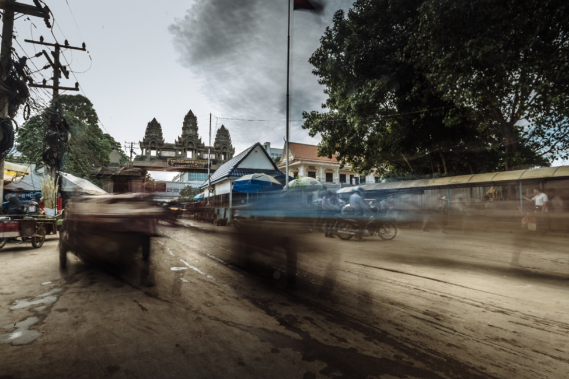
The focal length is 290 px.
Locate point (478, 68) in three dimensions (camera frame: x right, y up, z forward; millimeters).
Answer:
(7430, 4644, 11055)

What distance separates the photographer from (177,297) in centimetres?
391

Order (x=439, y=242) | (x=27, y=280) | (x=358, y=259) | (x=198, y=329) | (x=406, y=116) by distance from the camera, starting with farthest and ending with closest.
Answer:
(x=406, y=116) > (x=439, y=242) > (x=358, y=259) > (x=27, y=280) > (x=198, y=329)

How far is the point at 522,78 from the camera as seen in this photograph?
10.5 metres

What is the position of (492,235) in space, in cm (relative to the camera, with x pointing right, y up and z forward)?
(746, -166, 1032)

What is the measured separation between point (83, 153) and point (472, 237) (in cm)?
2049

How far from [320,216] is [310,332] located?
5.02 metres

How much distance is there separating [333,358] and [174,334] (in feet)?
5.03

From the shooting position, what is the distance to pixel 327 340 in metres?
2.68

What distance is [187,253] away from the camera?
7.37 metres

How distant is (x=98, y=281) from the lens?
4758 millimetres

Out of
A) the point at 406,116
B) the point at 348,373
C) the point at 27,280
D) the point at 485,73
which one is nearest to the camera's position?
the point at 348,373

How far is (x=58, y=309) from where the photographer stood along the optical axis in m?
3.47

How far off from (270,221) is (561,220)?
8625mm

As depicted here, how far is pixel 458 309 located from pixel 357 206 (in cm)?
620

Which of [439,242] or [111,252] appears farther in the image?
[439,242]

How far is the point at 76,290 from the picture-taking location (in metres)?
4.28

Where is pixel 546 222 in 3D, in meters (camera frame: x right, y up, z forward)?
(7.93, -1.00, 8.73)

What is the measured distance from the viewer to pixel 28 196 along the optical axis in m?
15.5

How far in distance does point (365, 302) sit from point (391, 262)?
2.81 metres

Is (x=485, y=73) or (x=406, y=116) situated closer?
(x=485, y=73)

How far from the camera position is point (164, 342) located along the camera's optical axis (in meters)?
2.64
